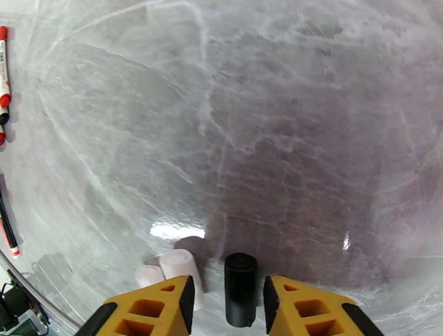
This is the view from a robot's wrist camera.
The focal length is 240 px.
Left or right: which way must the jaws travel to line up with the pinkish cap at (146, 275)?
left

